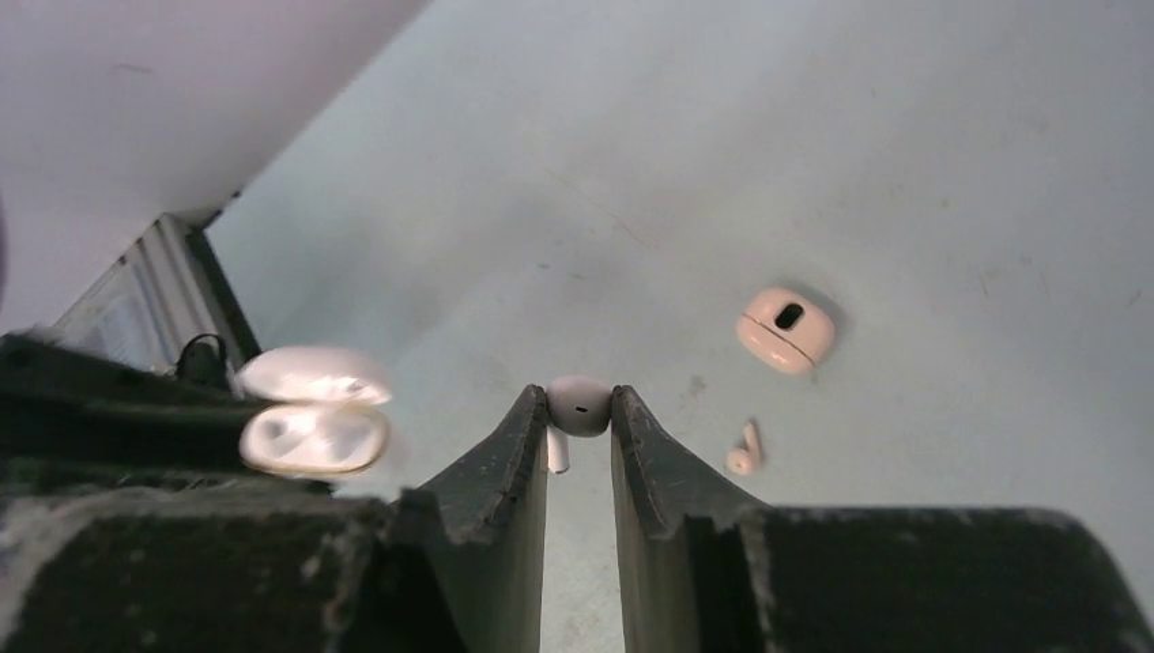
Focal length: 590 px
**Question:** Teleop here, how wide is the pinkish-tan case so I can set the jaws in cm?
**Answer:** 5.2

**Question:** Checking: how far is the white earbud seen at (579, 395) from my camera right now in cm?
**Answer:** 14.6

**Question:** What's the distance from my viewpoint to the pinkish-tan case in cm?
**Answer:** 34.8

